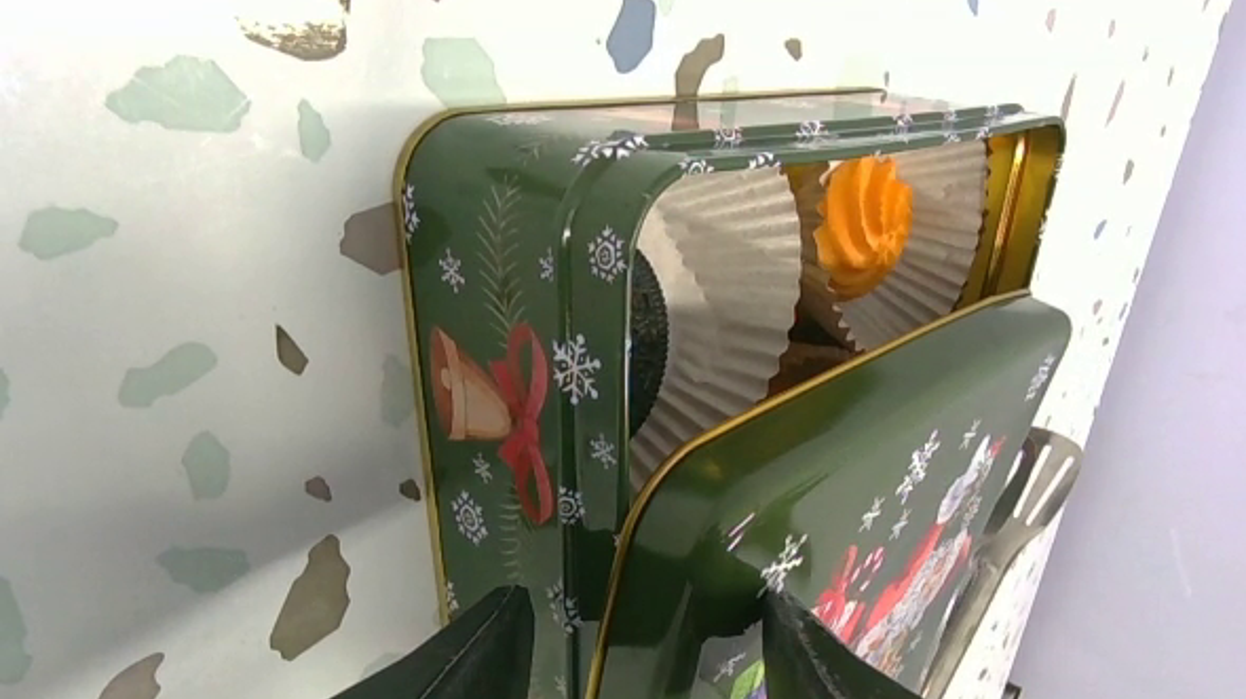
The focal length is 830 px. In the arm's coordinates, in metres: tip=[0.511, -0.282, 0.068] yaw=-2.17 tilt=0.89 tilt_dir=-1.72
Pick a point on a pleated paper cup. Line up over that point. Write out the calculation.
Pleated paper cup: at (744, 311)
Where the gripper would land: (643, 600)
Gap right in the picture ≈ 0.052 m
Gap up in the picture ≈ 0.038 m
Picture right, in the arm's axes = (cos(yaw), sin(yaw)) = (cos(-2.17), sin(-2.17)) = (-0.564, -0.826)
Picture up, in the arm's axes = (-sin(yaw), cos(yaw)) = (0.826, -0.564)
Move = gap right · picture right + gap up · picture up = 0.052 · (-0.564, -0.826) + 0.038 · (0.826, -0.564) = (0.002, -0.064) m
New position = tip + move = (0.511, -0.282) + (0.002, -0.064) = (0.513, -0.346) m
Distance to move = √(0.002² + (-0.064)²) = 0.064 m
Lined up already (within 0.02 m)? 0.064 ≥ 0.02, so no
